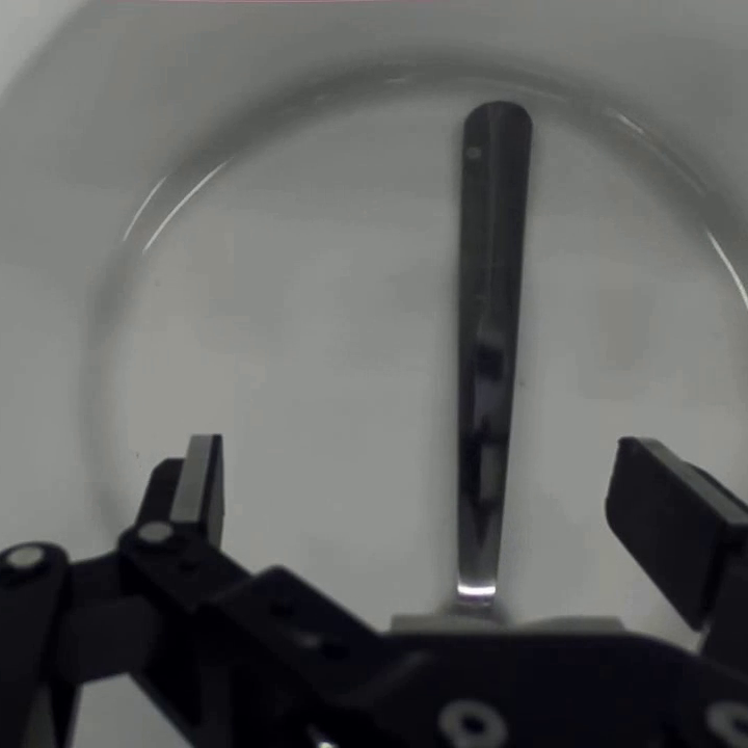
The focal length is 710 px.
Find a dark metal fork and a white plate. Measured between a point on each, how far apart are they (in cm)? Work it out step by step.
Dark metal fork: pixel (493, 290), depth ~ 18.3 cm
White plate: pixel (285, 261), depth ~ 19.0 cm
Gap in the image plane ~ 5.4 cm
Depth gap = 19.0 - 18.3 = 0.7 cm
Straight-line distance = sqrt(gap in the image plane**2 + depth gap**2) = sqrt(5.4**2 + 0.7**2) = 5.4 cm
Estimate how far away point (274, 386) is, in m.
0.195
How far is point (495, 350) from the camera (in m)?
0.184
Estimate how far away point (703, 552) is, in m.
0.120
